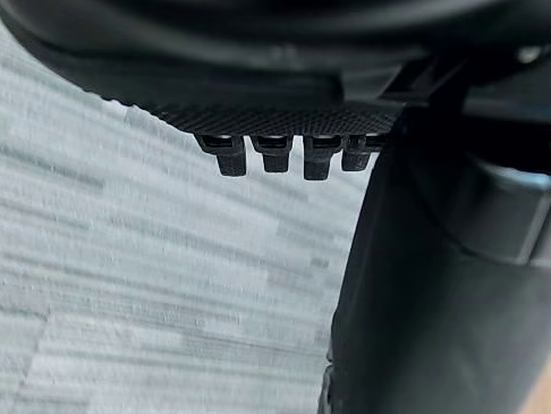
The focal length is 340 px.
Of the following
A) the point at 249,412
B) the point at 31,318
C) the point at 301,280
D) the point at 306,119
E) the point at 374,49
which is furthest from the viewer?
the point at 301,280

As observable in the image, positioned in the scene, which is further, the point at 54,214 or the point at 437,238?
the point at 54,214

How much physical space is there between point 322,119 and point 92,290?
531 millimetres

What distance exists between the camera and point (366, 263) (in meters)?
0.059

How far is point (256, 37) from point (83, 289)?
0.545 m

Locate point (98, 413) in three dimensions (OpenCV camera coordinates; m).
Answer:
(-0.256, 0.298, 0.482)

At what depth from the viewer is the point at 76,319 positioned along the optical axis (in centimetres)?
48.6

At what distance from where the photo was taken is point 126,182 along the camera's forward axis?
547 millimetres

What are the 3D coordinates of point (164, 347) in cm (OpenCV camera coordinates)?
(-17.9, 22.8, 54.4)

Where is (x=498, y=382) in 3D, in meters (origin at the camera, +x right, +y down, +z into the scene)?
(0.035, 0.028, 0.050)

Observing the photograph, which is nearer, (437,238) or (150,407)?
(437,238)

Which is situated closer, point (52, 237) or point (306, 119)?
point (306, 119)

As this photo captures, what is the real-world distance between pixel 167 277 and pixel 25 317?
187mm

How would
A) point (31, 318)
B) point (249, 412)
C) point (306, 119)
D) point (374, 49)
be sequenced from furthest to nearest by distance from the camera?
point (249, 412)
point (31, 318)
point (306, 119)
point (374, 49)

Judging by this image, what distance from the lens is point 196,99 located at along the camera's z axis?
61 millimetres

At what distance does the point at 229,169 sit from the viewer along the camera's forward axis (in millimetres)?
164

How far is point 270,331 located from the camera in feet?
2.131

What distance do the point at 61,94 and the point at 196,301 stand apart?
372 millimetres

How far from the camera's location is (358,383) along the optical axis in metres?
0.060

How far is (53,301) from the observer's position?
47.5 cm

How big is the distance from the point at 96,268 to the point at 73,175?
139mm

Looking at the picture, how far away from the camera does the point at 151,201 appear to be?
0.563 meters

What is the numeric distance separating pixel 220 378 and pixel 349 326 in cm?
60.3
